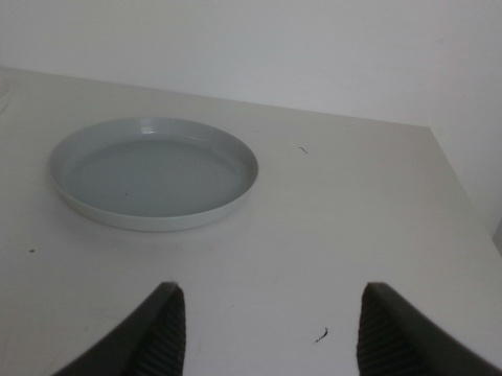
- Is the grey bowl located at [155, 169] positioned to the left or right of the gripper in this frame?
- left
- Would a 63cm advance of the TCP along its approach vector fall short of the grey bowl located at [155, 169]? Yes or no?
- no
